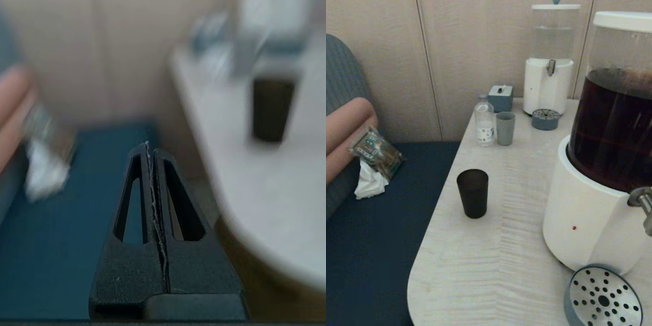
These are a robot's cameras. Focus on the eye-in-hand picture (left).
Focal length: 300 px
### At what distance from the camera does the blue bench seat located at (48, 254) appear (mm)?
794 millimeters.

### The cup located at (271, 108) — depth (mm)?
477 millimeters.

### Sanity check: how long is the cup located at (271, 108) really (mm)?
110 millimeters.

